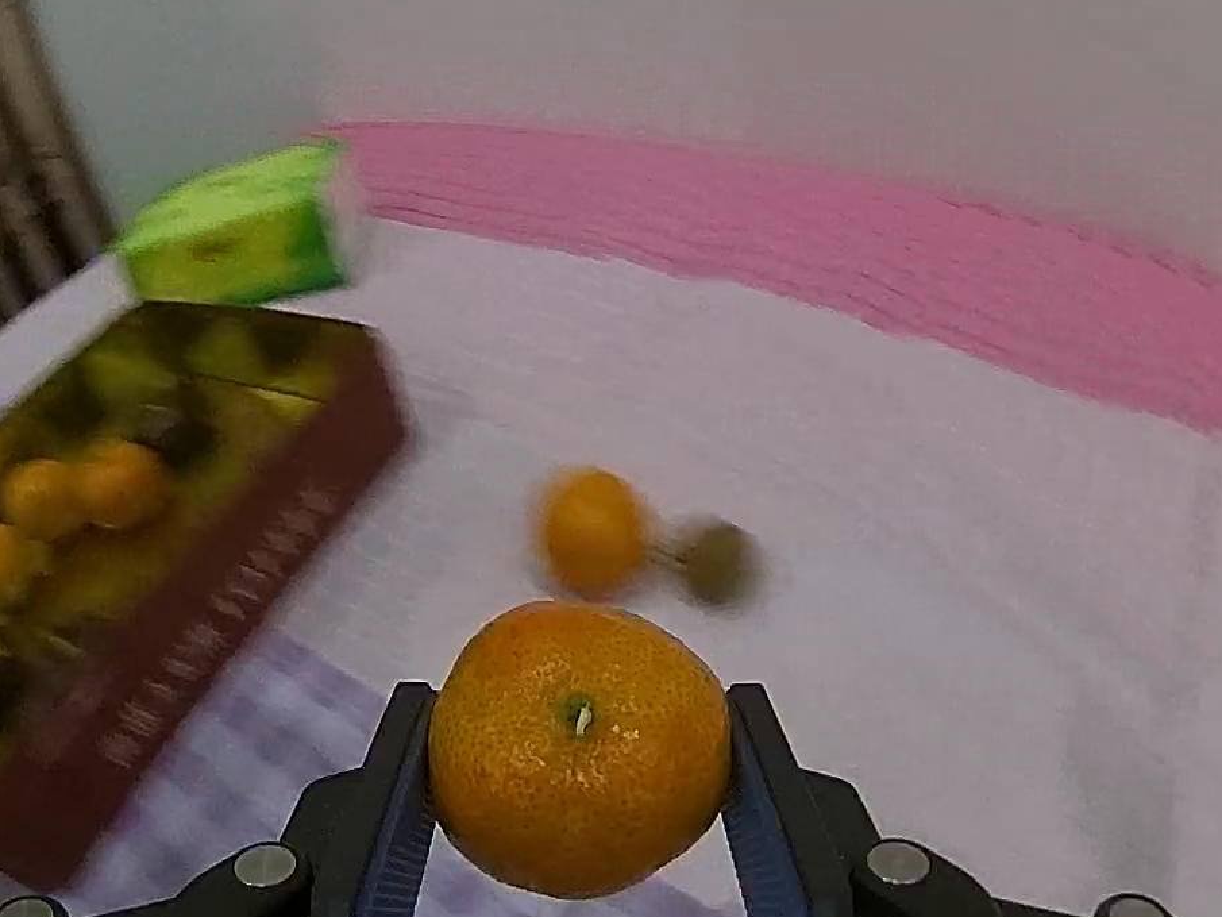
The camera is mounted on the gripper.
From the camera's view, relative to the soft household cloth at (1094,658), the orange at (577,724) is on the left.
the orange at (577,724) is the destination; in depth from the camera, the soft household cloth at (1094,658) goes closer
